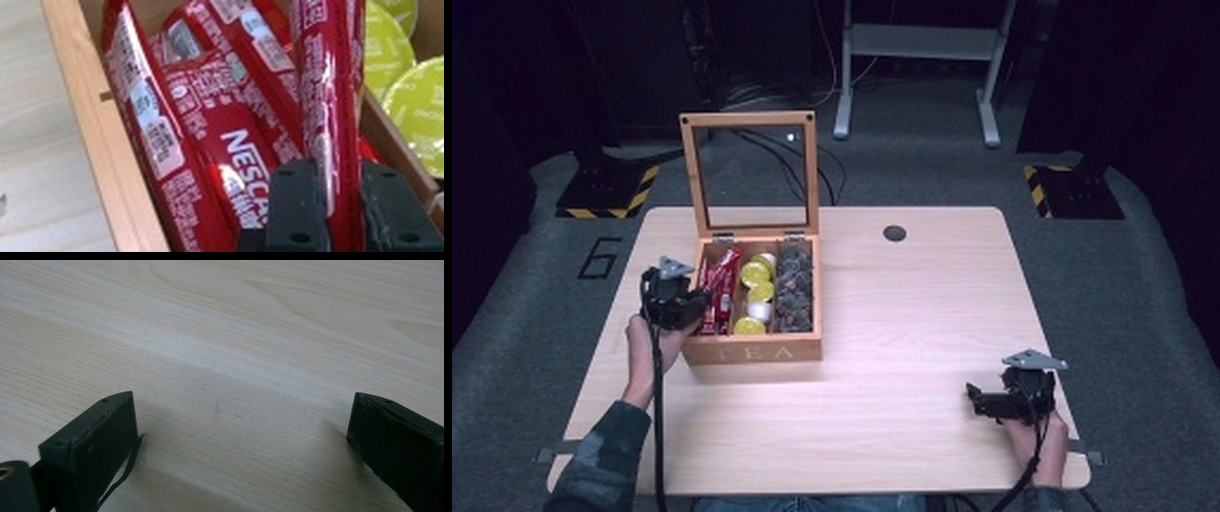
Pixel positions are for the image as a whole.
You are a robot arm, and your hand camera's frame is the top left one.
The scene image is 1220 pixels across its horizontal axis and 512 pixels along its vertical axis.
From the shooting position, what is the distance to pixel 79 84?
0.536 feet

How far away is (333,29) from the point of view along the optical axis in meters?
0.10

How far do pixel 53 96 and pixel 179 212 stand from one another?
0.14m

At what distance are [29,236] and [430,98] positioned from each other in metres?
0.17

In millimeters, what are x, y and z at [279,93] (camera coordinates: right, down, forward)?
(18, -10, 160)

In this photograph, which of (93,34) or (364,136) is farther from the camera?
(93,34)

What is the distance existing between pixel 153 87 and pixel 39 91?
4.99 inches

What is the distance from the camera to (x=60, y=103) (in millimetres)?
259

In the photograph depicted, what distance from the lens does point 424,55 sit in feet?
0.76

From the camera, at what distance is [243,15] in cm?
18.4

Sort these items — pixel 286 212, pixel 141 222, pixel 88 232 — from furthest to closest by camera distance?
pixel 88 232, pixel 141 222, pixel 286 212

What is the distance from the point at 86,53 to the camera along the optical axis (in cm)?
17.1

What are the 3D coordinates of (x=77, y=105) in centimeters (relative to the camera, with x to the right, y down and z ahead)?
(-4.2, -0.5, 15.8)

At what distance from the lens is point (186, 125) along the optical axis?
0.522 feet

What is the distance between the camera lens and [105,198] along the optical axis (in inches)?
5.44

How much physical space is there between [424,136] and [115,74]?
109 mm

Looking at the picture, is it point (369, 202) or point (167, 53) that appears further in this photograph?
point (167, 53)
